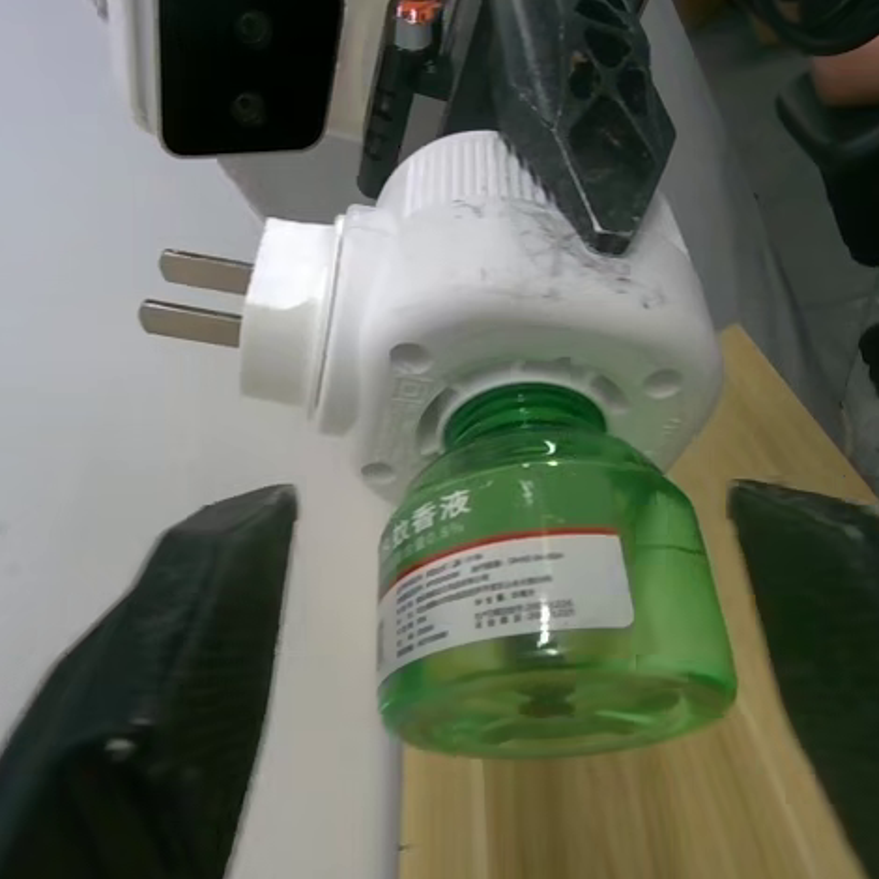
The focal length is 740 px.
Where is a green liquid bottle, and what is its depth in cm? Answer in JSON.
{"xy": [550, 618], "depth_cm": 7.8}
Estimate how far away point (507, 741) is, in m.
0.098
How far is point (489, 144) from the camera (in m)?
0.110
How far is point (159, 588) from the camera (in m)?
0.071
